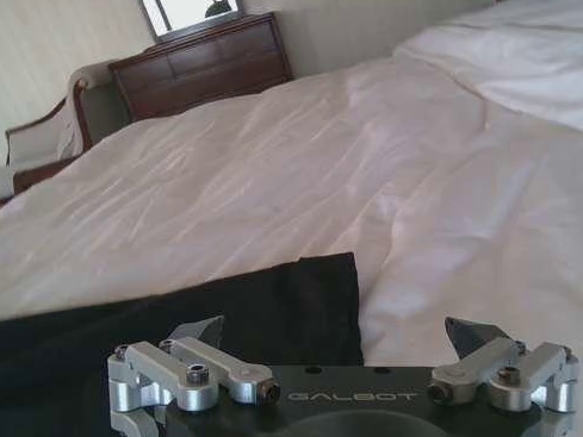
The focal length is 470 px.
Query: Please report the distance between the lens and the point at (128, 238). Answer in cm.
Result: 70.0 cm.
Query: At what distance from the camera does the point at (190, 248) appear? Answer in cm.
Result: Its depth is about 60.4 cm.
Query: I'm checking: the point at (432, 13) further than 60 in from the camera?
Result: yes
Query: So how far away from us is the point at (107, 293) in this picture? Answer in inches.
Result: Close to 21.8 in.
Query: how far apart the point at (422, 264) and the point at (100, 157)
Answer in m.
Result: I get 1.223 m.
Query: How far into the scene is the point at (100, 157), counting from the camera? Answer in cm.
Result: Around 141.1 cm.
